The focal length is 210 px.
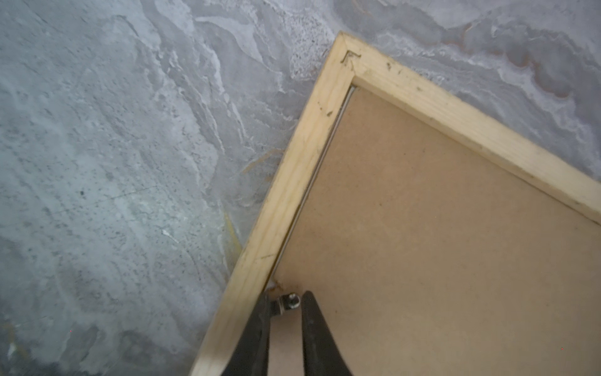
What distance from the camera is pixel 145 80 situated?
0.105 metres

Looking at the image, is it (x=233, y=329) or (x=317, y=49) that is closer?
(x=233, y=329)

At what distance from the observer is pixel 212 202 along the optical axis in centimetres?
10.9

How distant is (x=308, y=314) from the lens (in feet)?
0.253

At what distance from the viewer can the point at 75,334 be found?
0.341 ft

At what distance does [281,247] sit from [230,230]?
30mm

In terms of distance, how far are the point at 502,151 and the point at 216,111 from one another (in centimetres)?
14.6

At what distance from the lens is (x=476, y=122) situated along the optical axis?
103mm

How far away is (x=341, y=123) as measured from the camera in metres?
0.101

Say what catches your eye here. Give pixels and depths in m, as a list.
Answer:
- backing board (422, 227): 0.107 m

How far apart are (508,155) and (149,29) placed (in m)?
0.190

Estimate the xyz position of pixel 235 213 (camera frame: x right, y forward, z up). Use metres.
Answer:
(-0.027, 0.111, -0.014)

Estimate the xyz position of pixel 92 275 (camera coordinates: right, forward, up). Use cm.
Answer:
(-9.6, 10.4, -4.2)

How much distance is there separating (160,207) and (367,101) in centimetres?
11.5

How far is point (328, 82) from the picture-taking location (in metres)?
0.095

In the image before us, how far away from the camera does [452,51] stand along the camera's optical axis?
0.121 m

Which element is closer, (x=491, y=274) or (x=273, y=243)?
(x=273, y=243)
